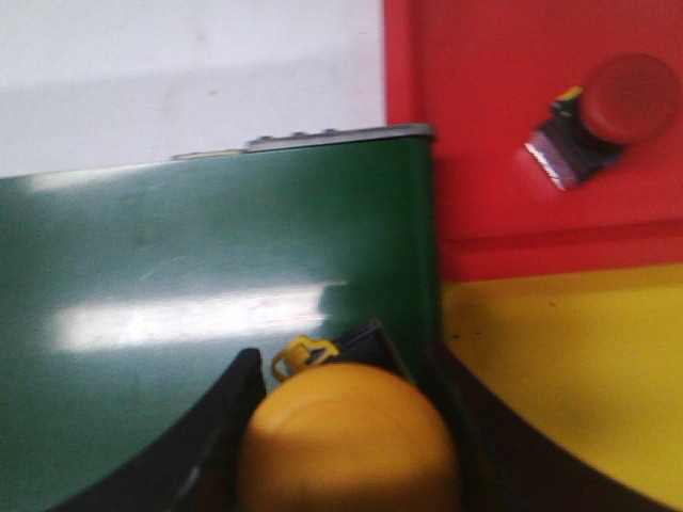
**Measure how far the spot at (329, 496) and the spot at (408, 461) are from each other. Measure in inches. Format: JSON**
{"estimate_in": 0.5}

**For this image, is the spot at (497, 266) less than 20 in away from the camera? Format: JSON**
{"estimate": true}

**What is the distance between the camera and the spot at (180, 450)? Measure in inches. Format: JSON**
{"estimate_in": 3.0}

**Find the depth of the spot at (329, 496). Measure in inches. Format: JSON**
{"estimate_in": 3.3}

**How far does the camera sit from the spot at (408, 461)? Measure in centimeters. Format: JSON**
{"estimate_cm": 8.6}

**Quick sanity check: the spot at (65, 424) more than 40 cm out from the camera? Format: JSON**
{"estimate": false}

